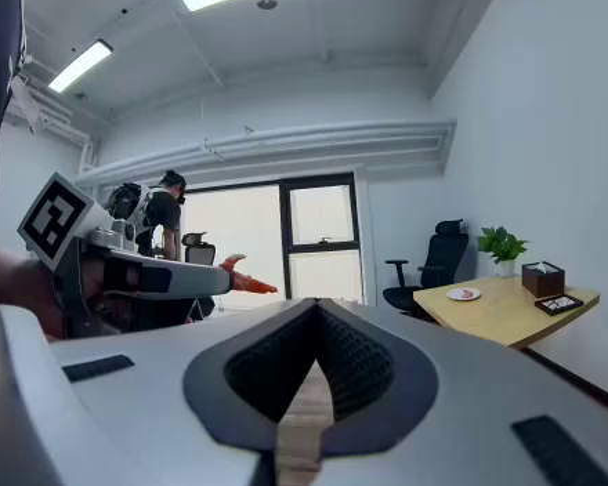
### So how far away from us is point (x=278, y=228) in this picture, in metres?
2.714 m.

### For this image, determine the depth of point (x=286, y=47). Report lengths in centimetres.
Somewhere near 183.7 cm.

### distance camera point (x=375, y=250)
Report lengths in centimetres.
Close to 224.2 cm.

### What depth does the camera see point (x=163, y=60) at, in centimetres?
The camera is 175.4 cm from point (x=163, y=60).

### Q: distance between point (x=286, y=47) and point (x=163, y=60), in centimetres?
Looks like 165.0 cm.

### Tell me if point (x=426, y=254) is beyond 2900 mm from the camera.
No

